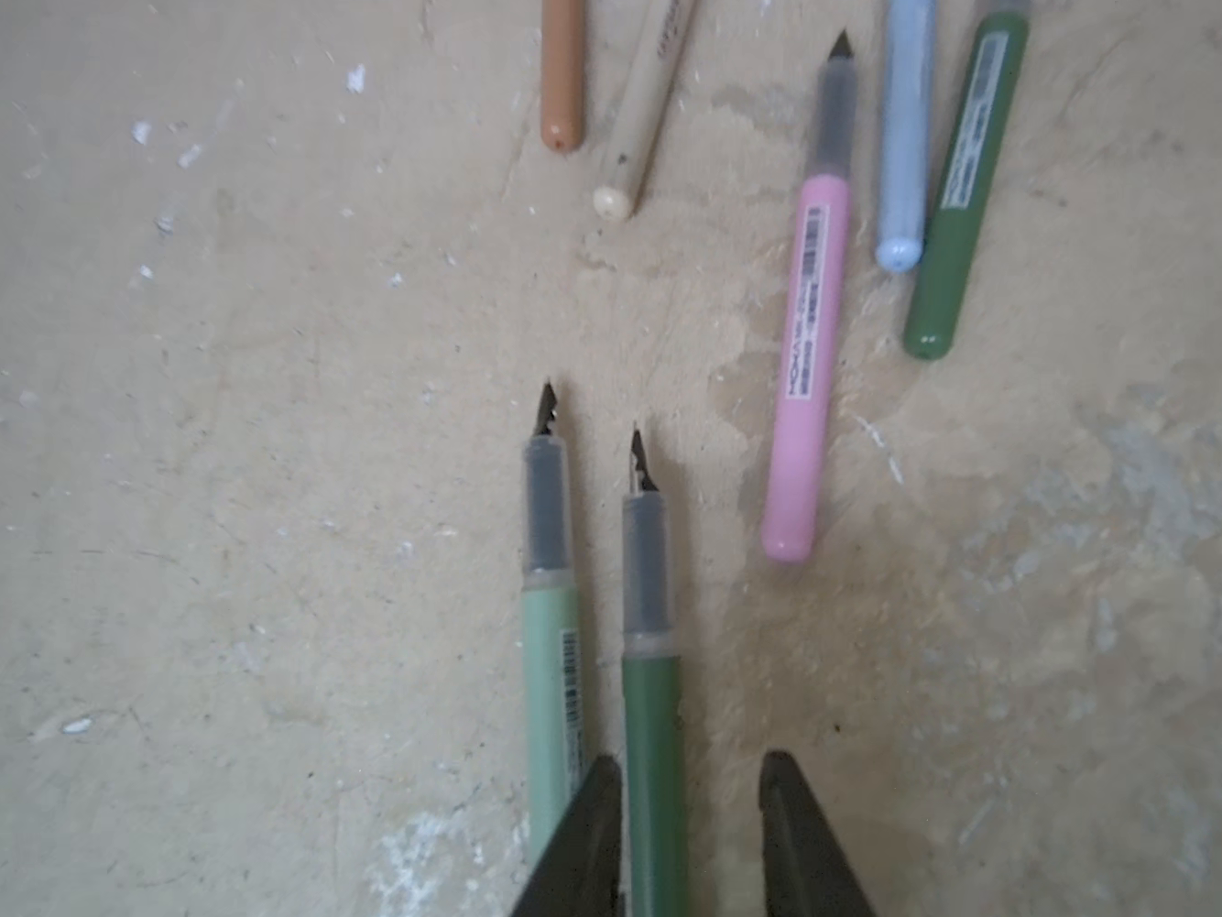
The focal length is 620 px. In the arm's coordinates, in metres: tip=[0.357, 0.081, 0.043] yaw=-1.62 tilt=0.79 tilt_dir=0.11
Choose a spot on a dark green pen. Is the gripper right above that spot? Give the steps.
Dark green pen: pixel (652, 752)
Going straight down, the gripper lands at: (702, 760)
Gap right in the picture ≈ -0.008 m
Gap up in the picture ≈ 0.003 m
Picture right, in the arm's axes = (cos(yaw), sin(yaw)) = (cos(-1.62), sin(-1.62)) = (-0.049, -0.999)
Picture up, in the arm's axes = (-sin(yaw), cos(yaw)) = (0.999, -0.049)
Move = gap right * picture right + gap up * picture up = -0.008 * (-0.049, -0.999) + 0.003 * (0.999, -0.049) = (0.003, 0.008) m
Goal = tip + move = (0.357, 0.081) + (0.003, 0.008) = (0.360, 0.089) m
Length of the move = sqrt(0.003^2 + 0.008^2) = 0.009 m
Lined up (within 0.02 m)? 0.009 < 0.02, so yes
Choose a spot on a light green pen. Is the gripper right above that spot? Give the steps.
Light green pen: pixel (551, 685)
Going straight down, the gripper lands at: (702, 760)
Gap right in the picture ≈ -0.028 m
Gap up in the picture ≈ 0.014 m
Picture right, in the arm's axes = (cos(yaw), sin(yaw)) = (cos(-1.62), sin(-1.62)) = (-0.049, -0.999)
Picture up, in the arm's axes = (-sin(yaw), cos(yaw)) = (0.999, -0.049)
Move = gap right * picture right + gap up * picture up = -0.028 * (-0.049, -0.999) + 0.014 * (0.999, -0.049) = (0.015, 0.027) m
Goal = tip + move = (0.357, 0.081) + (0.015, 0.027) = (0.372, 0.108) m
Length of the move = sqrt(0.015^2 + 0.027^2) = 0.031 m
Lined up (within 0.02 m)? 0.031 >= 0.02, so no
